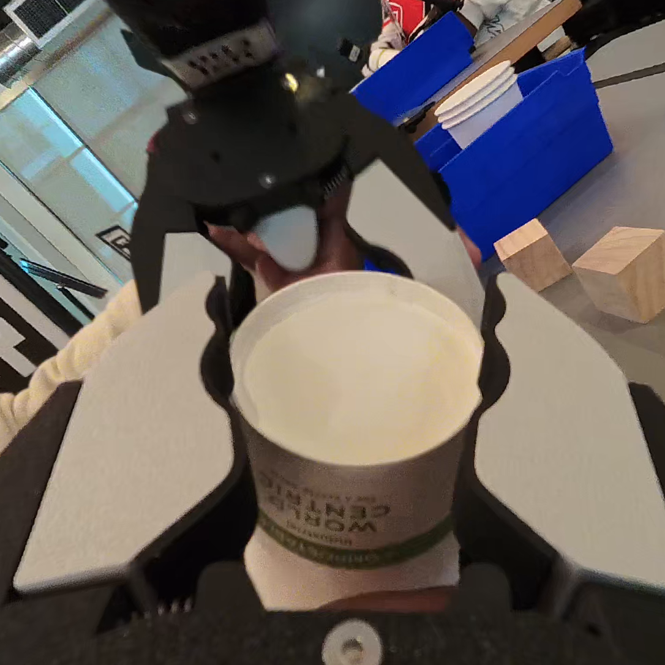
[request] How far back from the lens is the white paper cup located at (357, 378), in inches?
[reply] Around 4.4 inches.
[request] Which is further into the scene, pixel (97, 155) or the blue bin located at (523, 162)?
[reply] Pixel (97, 155).
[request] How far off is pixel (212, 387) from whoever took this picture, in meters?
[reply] Around 0.094 meters.
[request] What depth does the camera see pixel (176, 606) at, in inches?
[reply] Around 2.8 inches.
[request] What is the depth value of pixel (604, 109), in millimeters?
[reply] Around 570 millimeters.
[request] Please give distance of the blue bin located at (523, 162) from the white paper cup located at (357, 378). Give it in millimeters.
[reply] Around 415 millimeters.
